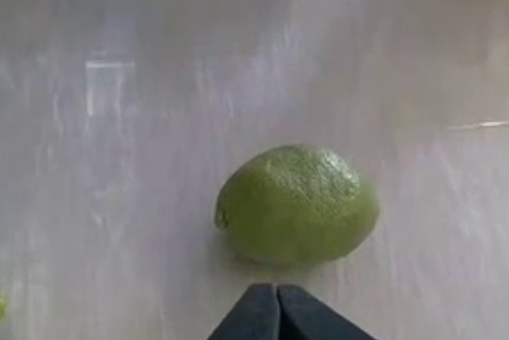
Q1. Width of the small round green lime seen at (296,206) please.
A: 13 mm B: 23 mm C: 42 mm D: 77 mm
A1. C

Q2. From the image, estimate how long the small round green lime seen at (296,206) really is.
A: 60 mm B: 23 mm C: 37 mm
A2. A

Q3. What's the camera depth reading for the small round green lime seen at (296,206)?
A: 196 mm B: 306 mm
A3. A

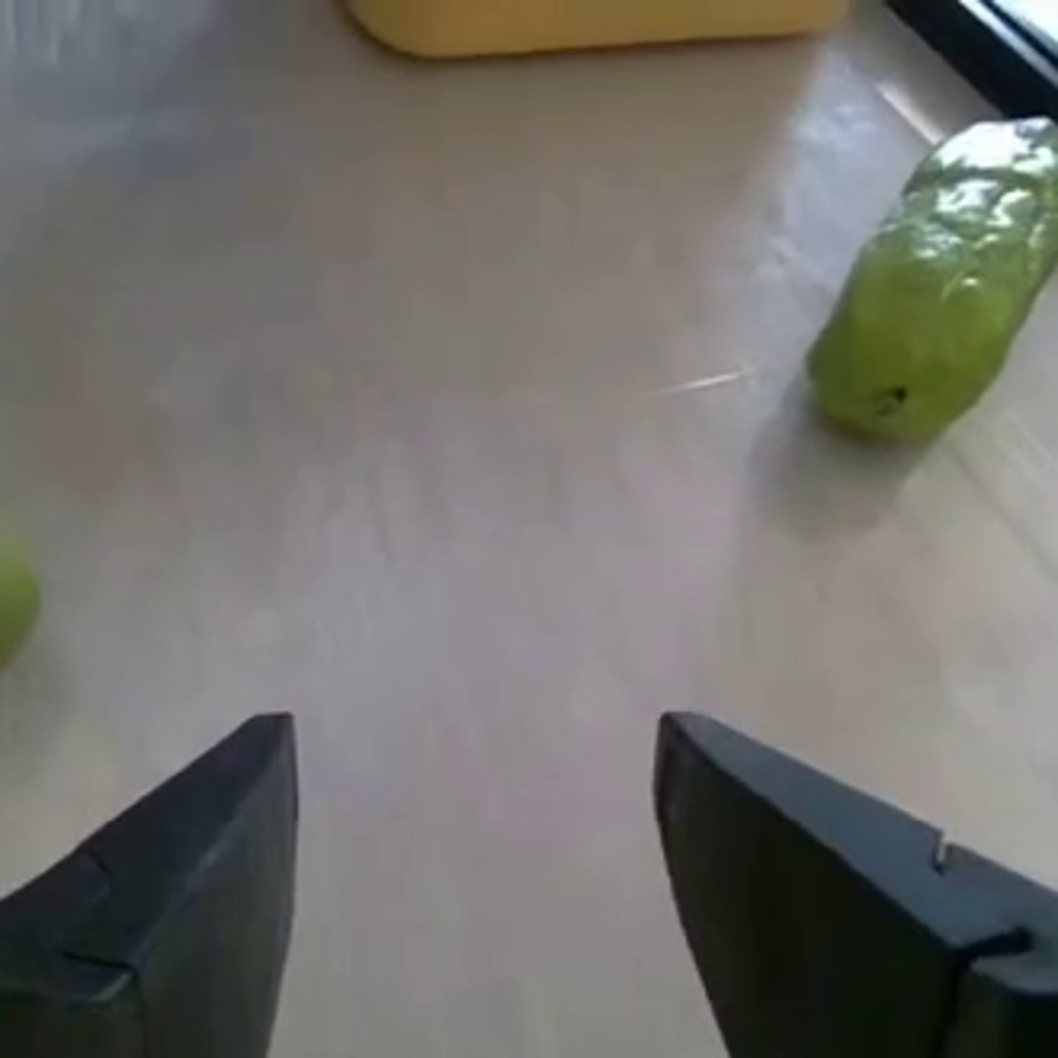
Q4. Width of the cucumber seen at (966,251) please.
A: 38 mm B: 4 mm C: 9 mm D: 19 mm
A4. A

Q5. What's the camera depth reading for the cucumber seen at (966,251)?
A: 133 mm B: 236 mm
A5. B

